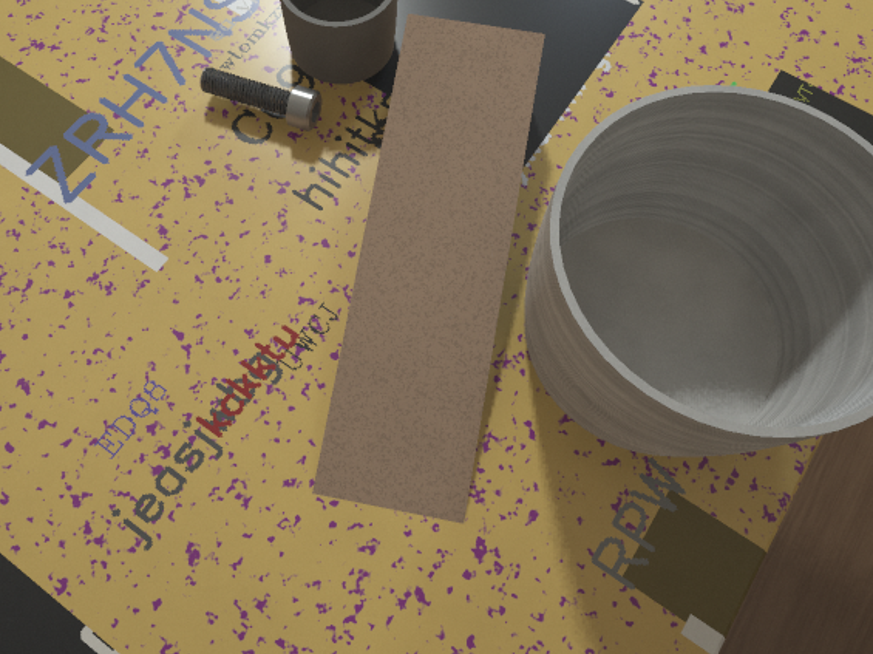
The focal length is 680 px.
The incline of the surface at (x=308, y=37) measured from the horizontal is 89°.
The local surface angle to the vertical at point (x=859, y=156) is 2°.
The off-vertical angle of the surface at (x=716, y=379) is 90°.
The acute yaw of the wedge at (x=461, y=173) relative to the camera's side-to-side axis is 81°.
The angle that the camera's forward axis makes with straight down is 20°.
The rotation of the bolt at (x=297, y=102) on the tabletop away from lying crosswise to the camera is 18°.
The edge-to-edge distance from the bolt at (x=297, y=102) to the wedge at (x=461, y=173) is 35 millimeters.
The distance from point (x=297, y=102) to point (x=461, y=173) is 83 millimeters.
